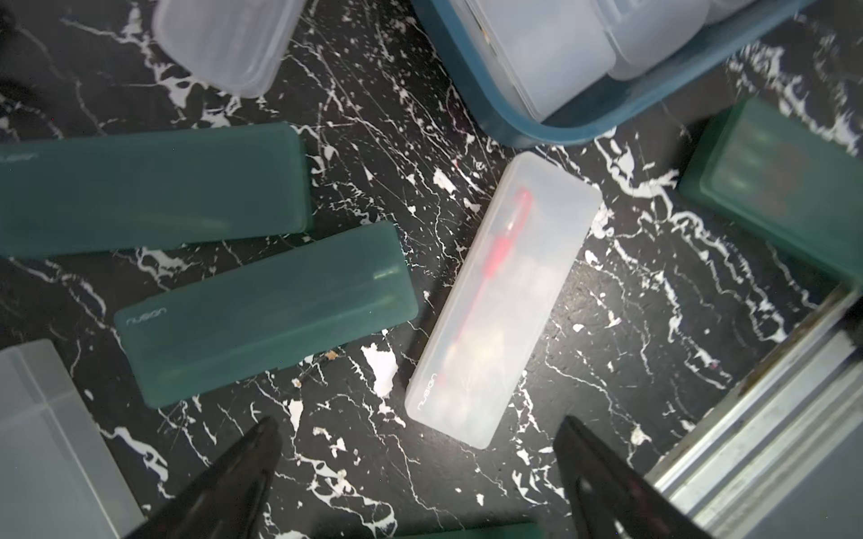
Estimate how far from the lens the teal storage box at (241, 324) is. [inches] Maybe 8 in.
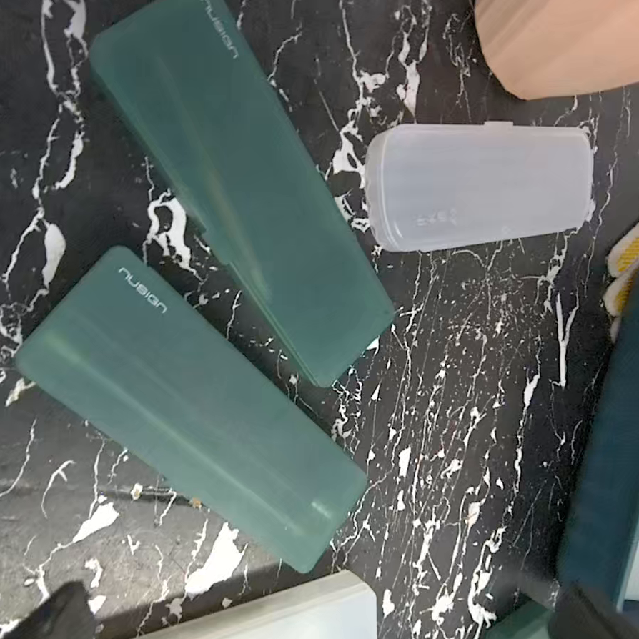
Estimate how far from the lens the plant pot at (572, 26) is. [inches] Maybe 11 in.
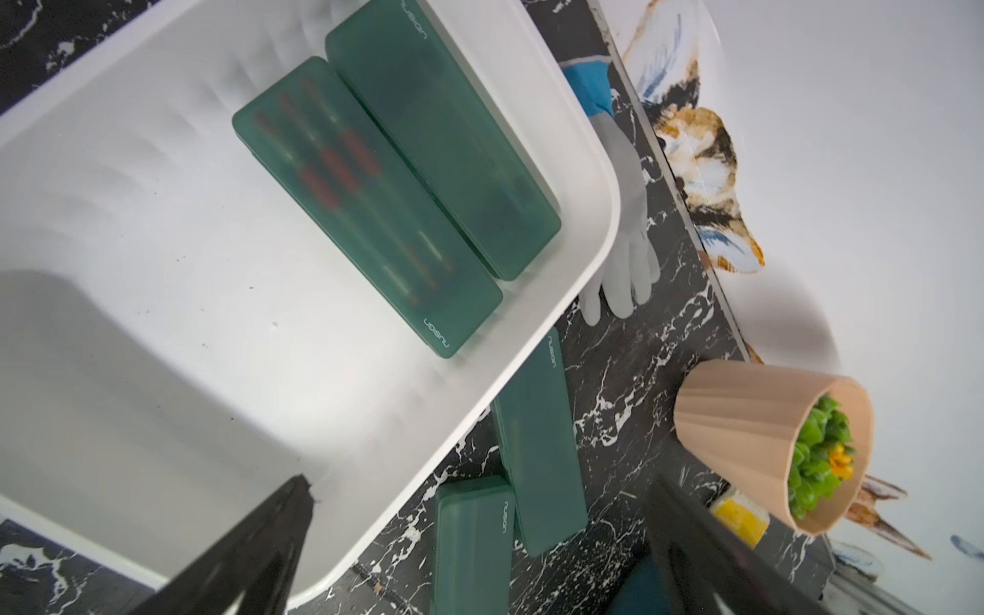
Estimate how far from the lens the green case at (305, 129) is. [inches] Maybe 8 in.
